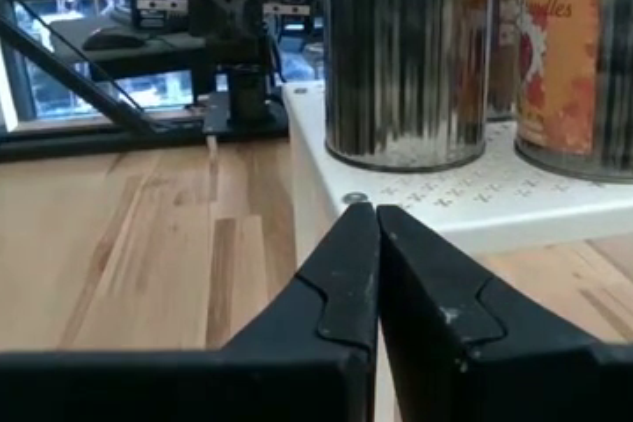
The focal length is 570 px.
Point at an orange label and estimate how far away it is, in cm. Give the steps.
Pixel: (558, 27)
Endpoints: (519, 69), (595, 69)
Apparent size = 595 - 519 = 76 px
True size: about 3.2 cm
Distance = focal length * true size / apparent size = 570 * 3.2 / 76 = 24.0 cm
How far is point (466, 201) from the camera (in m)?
0.215
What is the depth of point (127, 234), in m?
0.528
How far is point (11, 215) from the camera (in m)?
0.575
